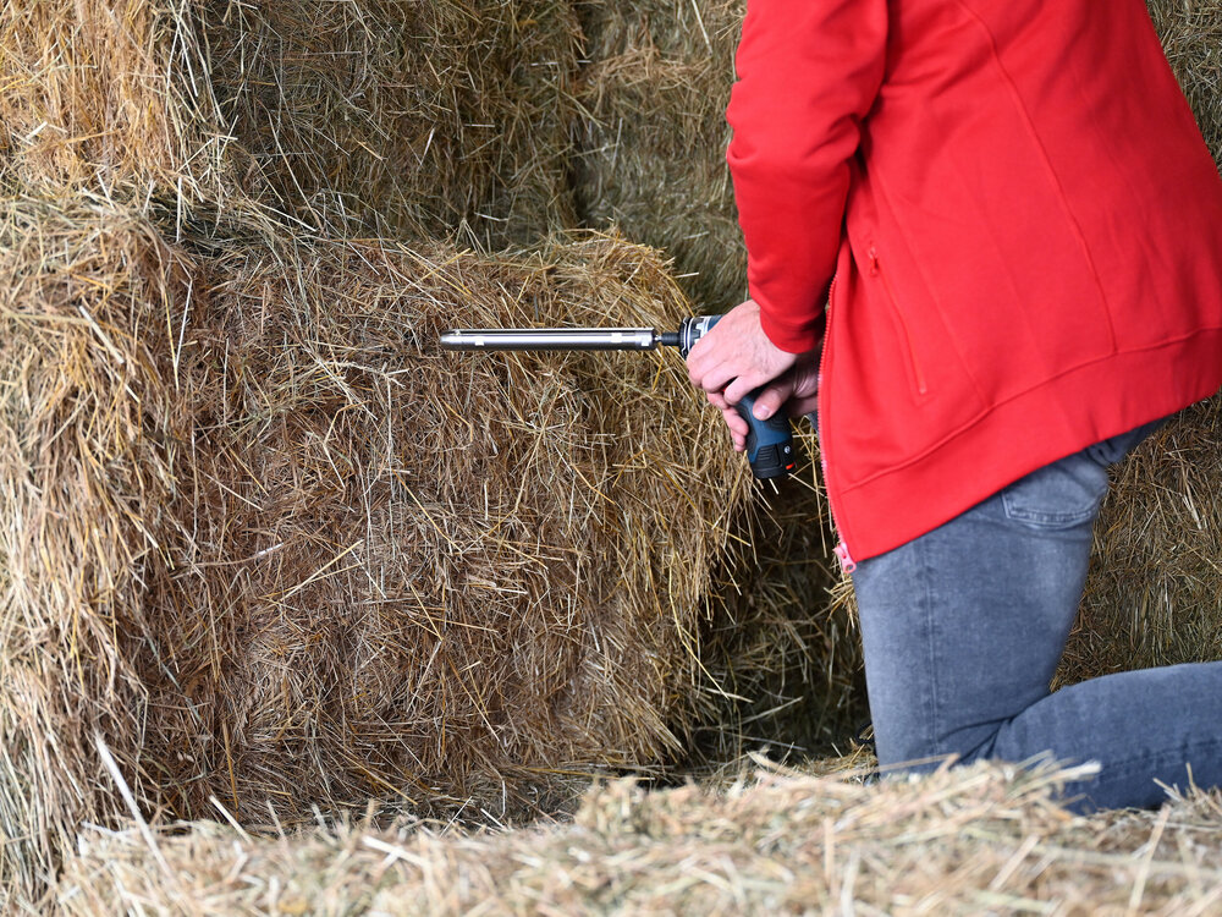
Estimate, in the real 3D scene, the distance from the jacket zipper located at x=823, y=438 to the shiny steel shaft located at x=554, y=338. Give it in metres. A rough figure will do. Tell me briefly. Somewhere around 0.7 m.
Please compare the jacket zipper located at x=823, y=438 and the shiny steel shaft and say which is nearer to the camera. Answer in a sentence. Pretty sure it's the jacket zipper.
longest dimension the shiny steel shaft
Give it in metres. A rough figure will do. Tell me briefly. 0.4 m.
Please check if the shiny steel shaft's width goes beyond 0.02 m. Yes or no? yes
